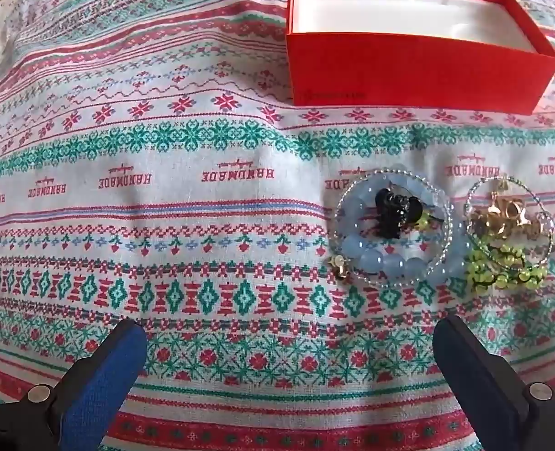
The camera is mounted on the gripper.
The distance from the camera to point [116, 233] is 182 millimeters.
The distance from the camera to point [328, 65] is 180 millimeters.
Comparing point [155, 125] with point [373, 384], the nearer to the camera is point [373, 384].
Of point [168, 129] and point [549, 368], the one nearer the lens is point [549, 368].
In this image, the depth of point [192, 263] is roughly 168 millimeters.
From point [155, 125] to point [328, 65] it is 111 millimeters.
